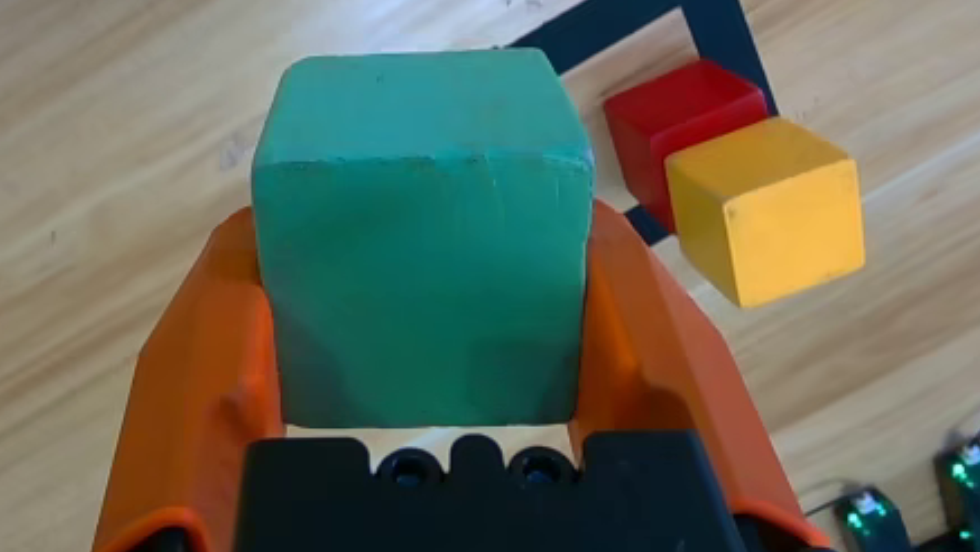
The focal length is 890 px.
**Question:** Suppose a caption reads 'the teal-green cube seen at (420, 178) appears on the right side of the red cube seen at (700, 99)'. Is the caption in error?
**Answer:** yes

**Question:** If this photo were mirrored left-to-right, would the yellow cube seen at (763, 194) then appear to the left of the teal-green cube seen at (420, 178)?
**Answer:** yes

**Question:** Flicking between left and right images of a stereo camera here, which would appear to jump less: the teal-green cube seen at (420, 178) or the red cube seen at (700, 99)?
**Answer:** the red cube

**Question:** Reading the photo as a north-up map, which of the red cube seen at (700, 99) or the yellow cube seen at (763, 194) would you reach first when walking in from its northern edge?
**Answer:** the red cube

